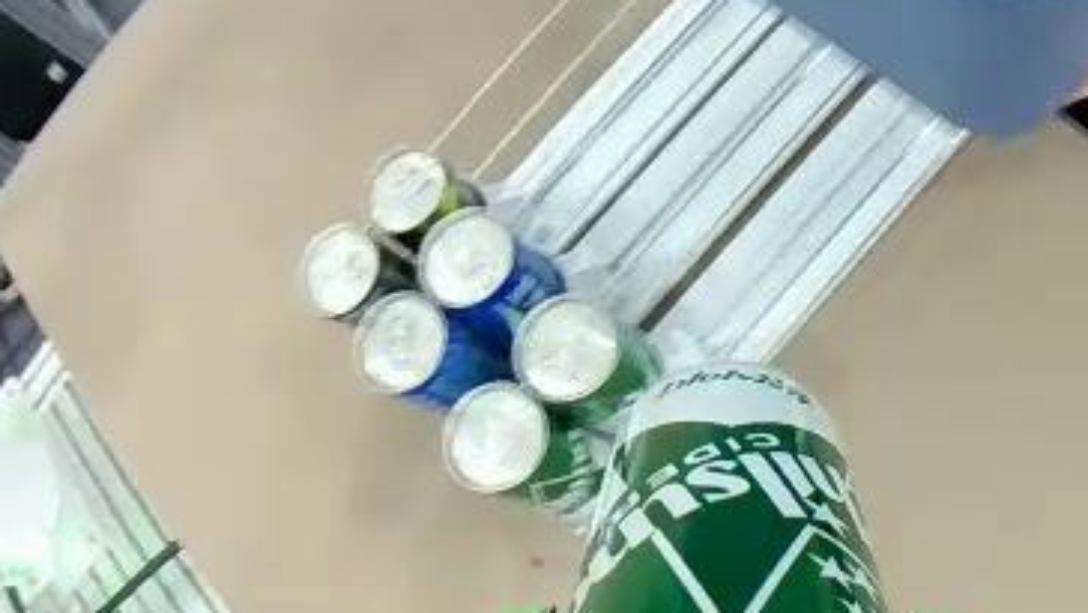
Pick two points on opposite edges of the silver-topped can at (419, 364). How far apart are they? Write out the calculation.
Real span ≈ 4.3 cm
Opposite edges: (398, 393), (451, 324)
Span in pixels = √((451 − 398)² + (393 − 324)²) = 87 px
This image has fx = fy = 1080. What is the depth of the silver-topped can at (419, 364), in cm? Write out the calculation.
Distance = focal length × real span ÷ span in pixels = 1080 × 4.3 ÷ 87 = 53.4 cm
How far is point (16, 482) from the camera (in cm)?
83.5
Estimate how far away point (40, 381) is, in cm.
94.0
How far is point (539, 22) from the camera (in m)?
0.716
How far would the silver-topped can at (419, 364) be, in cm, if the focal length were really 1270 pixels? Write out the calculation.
Distance = focal length × real span ÷ span in pixels = 1270 × 4.3 ÷ 87 = 62.8 cm
